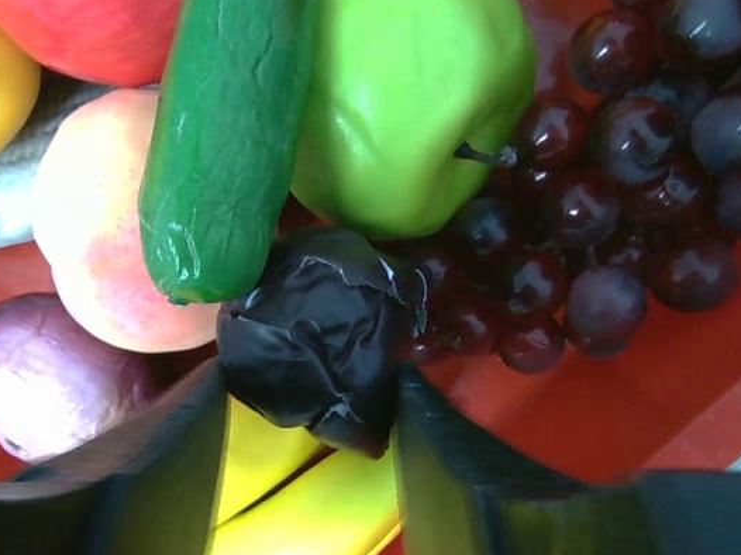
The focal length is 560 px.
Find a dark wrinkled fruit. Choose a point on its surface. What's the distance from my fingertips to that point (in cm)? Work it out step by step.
Where the fingertips would meet: pixel (310, 376), depth ≈ 14.9 cm
Dark wrinkled fruit: pixel (320, 324), depth ≈ 12.3 cm
Forward = object depth − fingertip depth = 12.3 − 14.9 = -2.6 cm
Right of the fingertips ≈ 0.3 cm
Down from the fingertips ≈ -1.5 cm
Total distance = √(forward² + right² + down²) = √((-2.6)² + 0.3² + (-1.5)²) = 3.0 cm
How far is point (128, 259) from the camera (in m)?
0.15
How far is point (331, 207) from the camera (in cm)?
14.6
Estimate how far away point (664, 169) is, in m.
0.13
